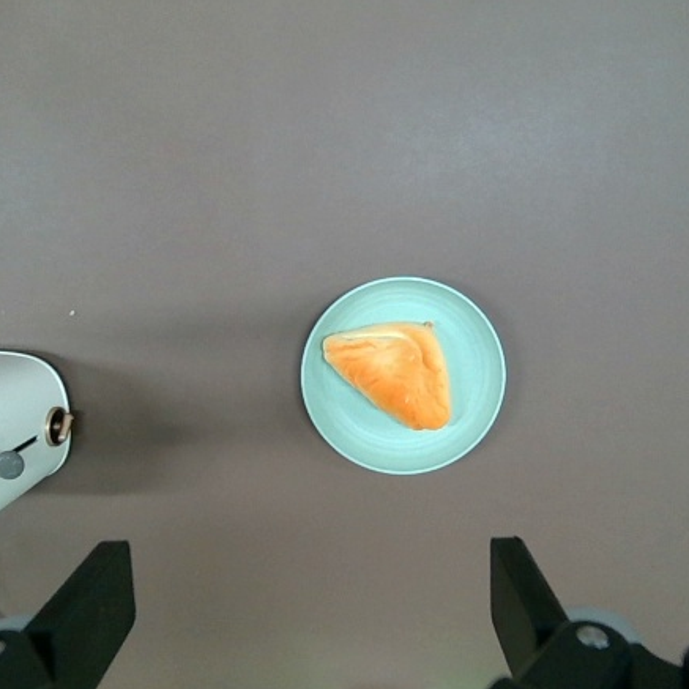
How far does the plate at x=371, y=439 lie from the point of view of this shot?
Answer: 62.0 cm.
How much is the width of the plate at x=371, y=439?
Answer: 20.2 cm.
